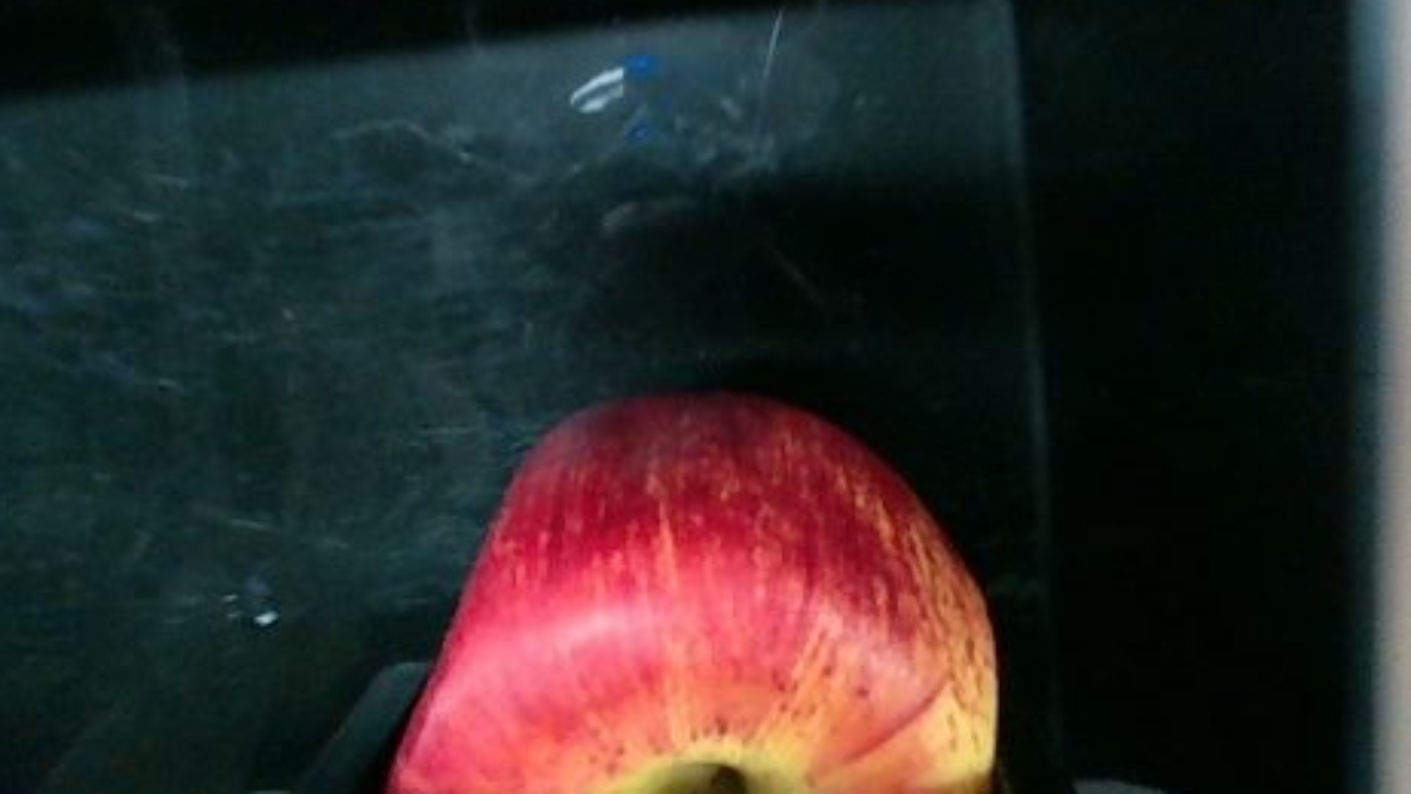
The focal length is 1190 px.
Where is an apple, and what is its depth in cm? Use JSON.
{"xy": [694, 722], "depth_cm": 11.6}
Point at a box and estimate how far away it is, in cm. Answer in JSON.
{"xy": [1320, 282], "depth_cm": 14.8}
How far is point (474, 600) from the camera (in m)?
0.126
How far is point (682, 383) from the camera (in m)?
0.218
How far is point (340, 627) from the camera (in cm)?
22.3
